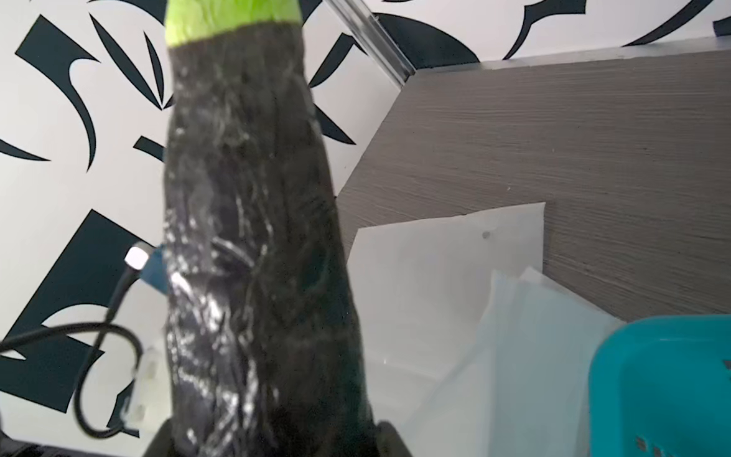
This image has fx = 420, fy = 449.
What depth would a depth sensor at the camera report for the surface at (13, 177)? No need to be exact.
46 cm
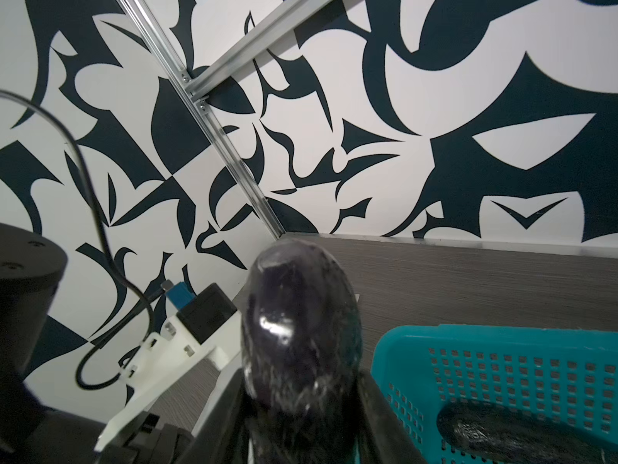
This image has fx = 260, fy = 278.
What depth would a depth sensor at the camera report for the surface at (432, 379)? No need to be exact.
28 cm
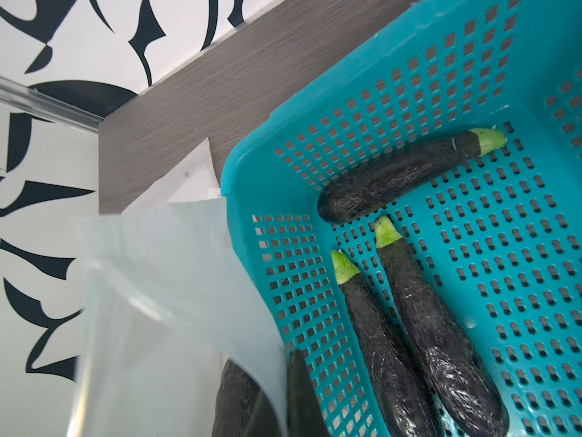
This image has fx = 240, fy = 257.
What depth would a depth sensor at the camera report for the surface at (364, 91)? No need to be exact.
16 cm
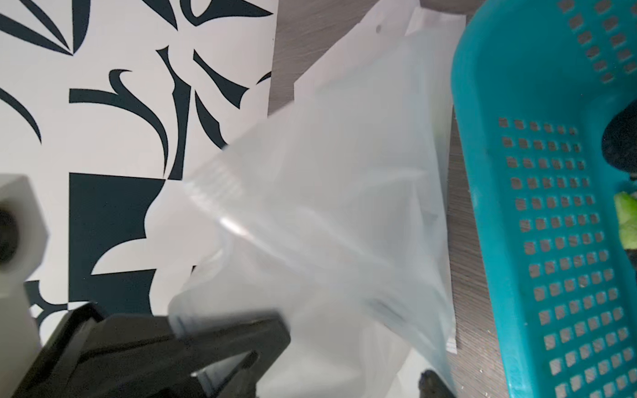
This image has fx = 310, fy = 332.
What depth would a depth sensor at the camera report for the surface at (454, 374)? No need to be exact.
27 cm
